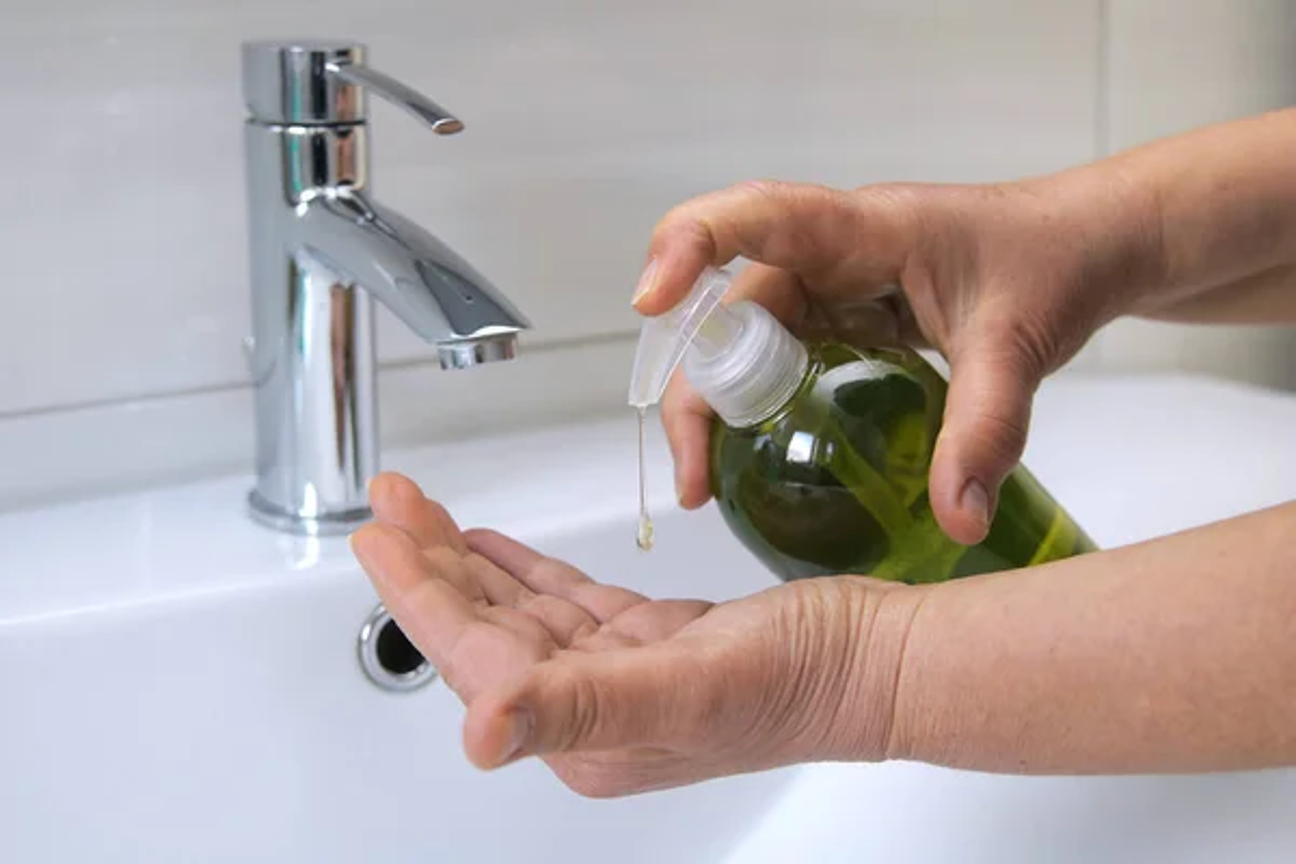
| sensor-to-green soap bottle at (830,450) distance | 76.1cm |
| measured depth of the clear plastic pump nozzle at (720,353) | 74.8cm |
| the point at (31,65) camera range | 91.2cm |
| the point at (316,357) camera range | 91.4cm |
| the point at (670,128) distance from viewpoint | 105.7cm |
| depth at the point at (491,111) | 101.0cm |
